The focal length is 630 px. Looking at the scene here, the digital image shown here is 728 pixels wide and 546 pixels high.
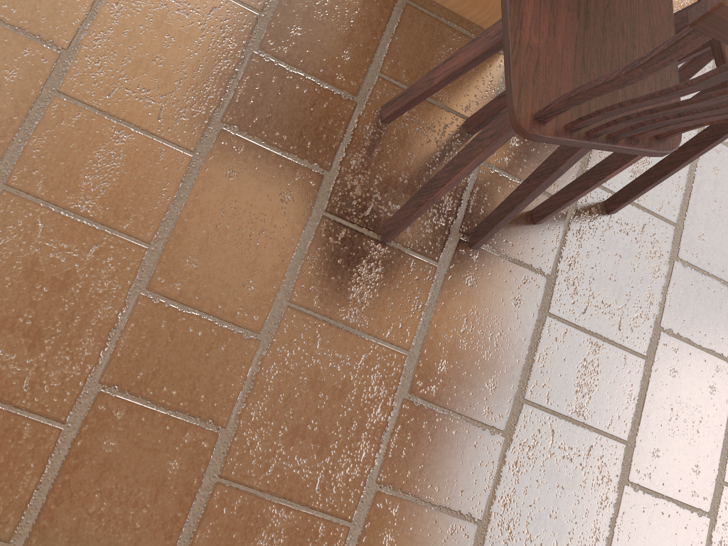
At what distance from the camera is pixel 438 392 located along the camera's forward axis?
193cm

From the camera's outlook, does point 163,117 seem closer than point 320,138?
Yes

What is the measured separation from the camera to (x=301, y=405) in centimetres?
181

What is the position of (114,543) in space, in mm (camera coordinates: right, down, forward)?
(-636, 690, 1608)

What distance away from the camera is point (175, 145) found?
1.83m

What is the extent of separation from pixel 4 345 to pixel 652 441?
78.6 inches

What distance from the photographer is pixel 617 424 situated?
6.88ft

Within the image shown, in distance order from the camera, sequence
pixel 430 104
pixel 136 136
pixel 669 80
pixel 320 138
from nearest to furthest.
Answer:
pixel 669 80 < pixel 136 136 < pixel 320 138 < pixel 430 104

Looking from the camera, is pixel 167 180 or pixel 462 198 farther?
pixel 462 198

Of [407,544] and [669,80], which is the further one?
[407,544]

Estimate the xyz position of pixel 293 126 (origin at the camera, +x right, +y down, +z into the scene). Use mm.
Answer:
(-218, -453, 1946)

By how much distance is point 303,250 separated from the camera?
1886 millimetres

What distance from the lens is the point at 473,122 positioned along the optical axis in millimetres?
2064

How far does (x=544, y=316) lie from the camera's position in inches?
82.2

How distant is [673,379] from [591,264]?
495 millimetres

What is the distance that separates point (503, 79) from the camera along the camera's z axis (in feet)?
7.23

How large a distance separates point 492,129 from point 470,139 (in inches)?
29.3

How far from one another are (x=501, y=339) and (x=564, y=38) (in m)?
1.05

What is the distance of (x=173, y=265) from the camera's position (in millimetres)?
1770

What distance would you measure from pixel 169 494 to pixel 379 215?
100cm

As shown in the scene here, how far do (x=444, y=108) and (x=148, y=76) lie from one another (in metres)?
0.94

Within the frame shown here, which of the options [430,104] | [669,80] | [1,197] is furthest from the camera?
[430,104]

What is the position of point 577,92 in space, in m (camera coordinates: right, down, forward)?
(0.35, -0.29, 1.02)
